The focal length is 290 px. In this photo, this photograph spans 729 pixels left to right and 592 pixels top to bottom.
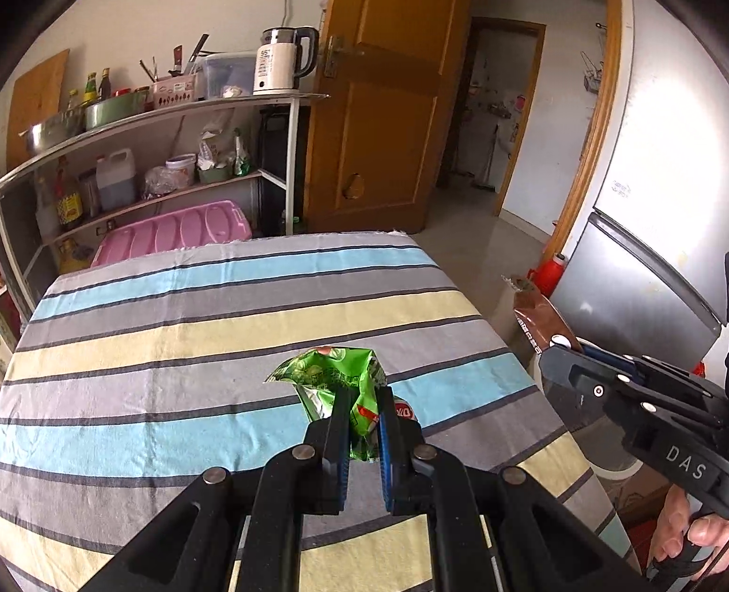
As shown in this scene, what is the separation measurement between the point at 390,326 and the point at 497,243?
187.5 centimetres

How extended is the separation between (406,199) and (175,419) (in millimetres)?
1483

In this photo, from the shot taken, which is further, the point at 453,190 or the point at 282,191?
the point at 453,190

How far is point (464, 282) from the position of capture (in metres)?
1.359

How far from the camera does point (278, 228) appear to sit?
1.204 m

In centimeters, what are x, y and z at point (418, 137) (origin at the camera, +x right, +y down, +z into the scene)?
(26.5, -79.1, 126.7)

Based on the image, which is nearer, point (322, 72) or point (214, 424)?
point (214, 424)

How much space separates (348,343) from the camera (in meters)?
0.250

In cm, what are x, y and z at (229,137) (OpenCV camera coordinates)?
(-52.0, -62.9, 92.3)

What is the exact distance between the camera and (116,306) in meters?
0.239

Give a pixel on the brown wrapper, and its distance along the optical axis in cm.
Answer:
(539, 320), 13.5 cm

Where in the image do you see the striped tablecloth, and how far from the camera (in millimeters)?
(180,330), 231 millimeters

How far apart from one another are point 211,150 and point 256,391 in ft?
3.417

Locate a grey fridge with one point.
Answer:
(661, 217)

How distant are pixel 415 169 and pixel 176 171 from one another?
1.116 meters

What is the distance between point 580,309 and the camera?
1.995 feet

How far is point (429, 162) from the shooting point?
141.5 centimetres

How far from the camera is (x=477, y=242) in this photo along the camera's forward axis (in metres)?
1.806

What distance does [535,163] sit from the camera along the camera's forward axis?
1.928m

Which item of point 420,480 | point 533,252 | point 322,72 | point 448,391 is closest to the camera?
point 420,480

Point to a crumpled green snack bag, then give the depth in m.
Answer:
(333, 379), 0.112 m
